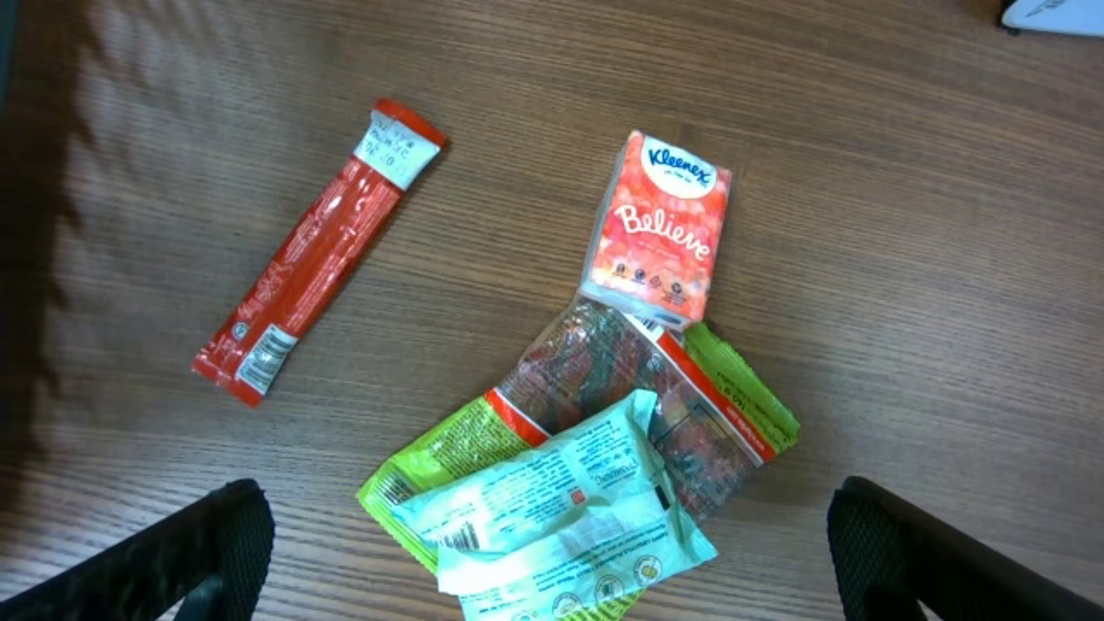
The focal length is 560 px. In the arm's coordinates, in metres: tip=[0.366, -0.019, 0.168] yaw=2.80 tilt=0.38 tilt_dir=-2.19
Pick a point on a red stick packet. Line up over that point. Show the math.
Red stick packet: at (238, 361)
Going straight down, the gripper lands at: (512, 348)
Offset right in the image: about -0.124 m
Offset up in the image: about -0.004 m
Image right, in the arm's axes = (cos(yaw), sin(yaw)) = (cos(2.80), sin(2.80)) = (-0.942, 0.335)
Image up, in the arm's axes = (-sin(yaw), cos(yaw)) = (-0.335, -0.942)
Move = offset right * image right + offset up * image up = -0.124 * (-0.942, 0.335) + (-0.004) * (-0.335, -0.942) = (0.118, -0.038) m
Goal = tip + move = (0.366, -0.019) + (0.118, -0.038) = (0.484, -0.057) m
Distance to move = sqrt(0.118^2 + (-0.038)^2) = 0.124 m
Lined up before moving (within 0.02 m)? 0.124 >= 0.02, so no
